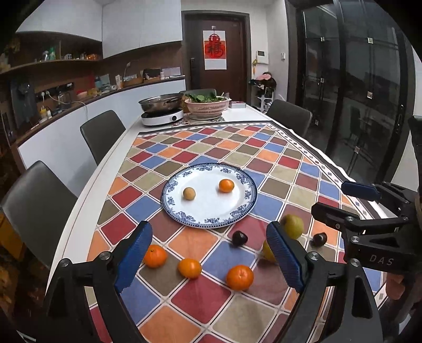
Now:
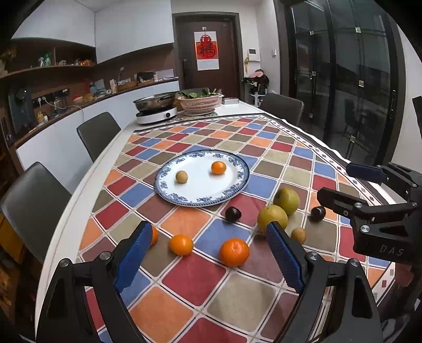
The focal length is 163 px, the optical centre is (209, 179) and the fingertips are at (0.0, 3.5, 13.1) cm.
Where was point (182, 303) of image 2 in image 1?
[190, 321]
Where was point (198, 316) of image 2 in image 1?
[205, 333]
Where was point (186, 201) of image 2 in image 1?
[194, 222]
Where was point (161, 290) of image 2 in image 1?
[170, 308]
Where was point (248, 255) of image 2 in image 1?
[252, 279]
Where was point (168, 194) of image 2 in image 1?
[176, 212]
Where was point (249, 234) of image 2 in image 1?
[254, 258]
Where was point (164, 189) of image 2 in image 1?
[172, 206]
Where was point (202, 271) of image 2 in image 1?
[209, 292]
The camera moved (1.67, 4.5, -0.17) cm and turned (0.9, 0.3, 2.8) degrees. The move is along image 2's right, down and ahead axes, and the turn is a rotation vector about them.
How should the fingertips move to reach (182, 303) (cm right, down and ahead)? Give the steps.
Match in image 1: (190, 321)
Lens distortion: too large to triangulate
Depth by eye ≈ 16.0 cm
Right of the camera ≈ -3.4 cm
Down from the camera ≈ 15.8 cm
From the fingertips = (right, down, depth) - fingertips = (-3.4, 15.8, 16.0) - (0.0, 3.5, 13.1) = (-3.4, 12.3, 2.9) cm
Would closing now pinch that exact spot? no
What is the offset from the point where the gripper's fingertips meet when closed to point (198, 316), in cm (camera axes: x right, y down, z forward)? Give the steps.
Match in image 1: (205, 333)
Lens distortion: too large to triangulate
Depth by eye ≈ 14.5 cm
Right of the camera ≈ -1.2 cm
Down from the camera ≈ 16.7 cm
From the fingertips = (right, down, depth) - fingertips = (-1.2, 16.7, 14.5) - (0.0, 3.5, 13.1) = (-1.2, 13.2, 1.4) cm
Would closing now pinch that exact spot? no
